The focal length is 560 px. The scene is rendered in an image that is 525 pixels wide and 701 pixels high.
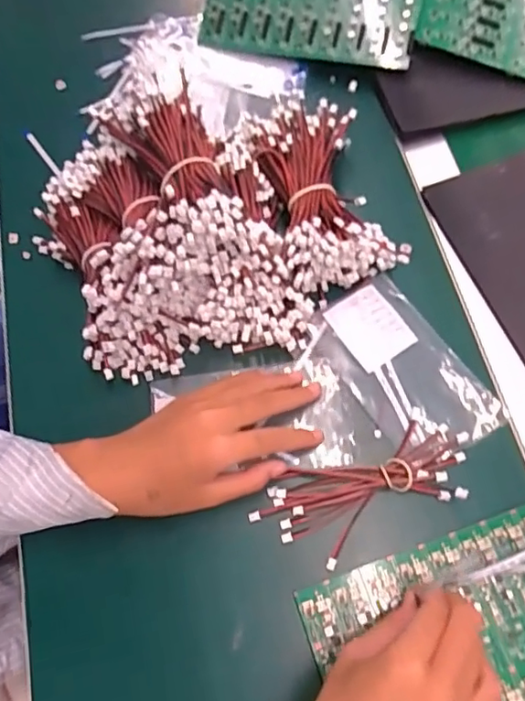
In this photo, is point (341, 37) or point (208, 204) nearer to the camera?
point (208, 204)

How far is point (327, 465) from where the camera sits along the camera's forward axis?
38.8 cm

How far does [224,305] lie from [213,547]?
0.166 m

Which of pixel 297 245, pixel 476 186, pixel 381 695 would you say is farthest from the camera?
pixel 476 186

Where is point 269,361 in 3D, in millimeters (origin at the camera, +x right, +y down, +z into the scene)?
(6, 9, 425)

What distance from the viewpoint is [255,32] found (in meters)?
0.528

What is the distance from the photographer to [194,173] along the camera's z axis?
0.398 metres

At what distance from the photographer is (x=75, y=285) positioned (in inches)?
18.44

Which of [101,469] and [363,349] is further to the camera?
[363,349]

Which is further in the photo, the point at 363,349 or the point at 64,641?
the point at 363,349

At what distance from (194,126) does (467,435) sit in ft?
0.955

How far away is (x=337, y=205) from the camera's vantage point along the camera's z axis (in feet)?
1.389

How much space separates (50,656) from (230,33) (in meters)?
0.528

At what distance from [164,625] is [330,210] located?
0.307 metres

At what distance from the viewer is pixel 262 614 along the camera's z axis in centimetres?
34.9

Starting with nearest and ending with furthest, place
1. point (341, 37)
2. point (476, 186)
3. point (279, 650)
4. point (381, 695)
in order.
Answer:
point (381, 695)
point (279, 650)
point (476, 186)
point (341, 37)

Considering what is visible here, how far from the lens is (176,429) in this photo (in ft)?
1.149

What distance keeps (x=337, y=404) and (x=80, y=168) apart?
26.2 centimetres

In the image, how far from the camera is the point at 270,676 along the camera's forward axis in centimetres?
33.5

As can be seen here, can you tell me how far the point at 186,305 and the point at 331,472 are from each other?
0.158 meters

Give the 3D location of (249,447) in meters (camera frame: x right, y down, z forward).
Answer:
(-0.008, 0.063, 0.355)

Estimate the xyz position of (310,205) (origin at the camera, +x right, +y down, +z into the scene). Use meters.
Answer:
(0.037, -0.110, 0.429)

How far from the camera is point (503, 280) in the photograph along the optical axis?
1.399 ft
